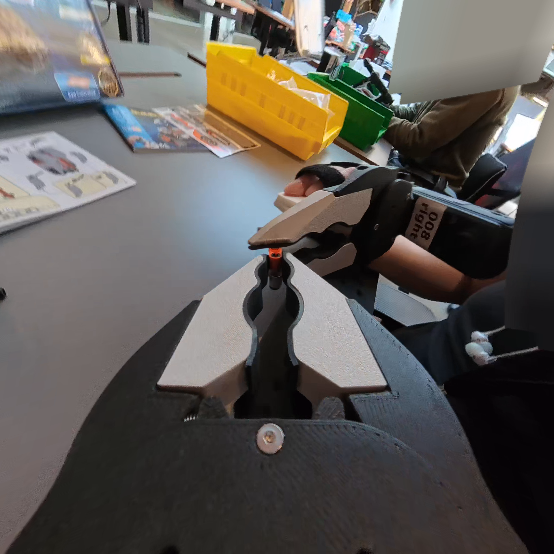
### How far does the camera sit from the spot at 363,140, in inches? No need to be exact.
30in.

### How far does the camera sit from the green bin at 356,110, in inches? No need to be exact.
28in.

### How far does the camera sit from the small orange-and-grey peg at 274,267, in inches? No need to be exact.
5in.

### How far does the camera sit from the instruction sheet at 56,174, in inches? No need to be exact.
10in.

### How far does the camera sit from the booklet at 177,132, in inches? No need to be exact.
16in.

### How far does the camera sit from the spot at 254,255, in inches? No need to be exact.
11in.

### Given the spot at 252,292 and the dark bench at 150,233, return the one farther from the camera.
The dark bench at 150,233.

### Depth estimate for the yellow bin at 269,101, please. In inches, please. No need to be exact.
19in.

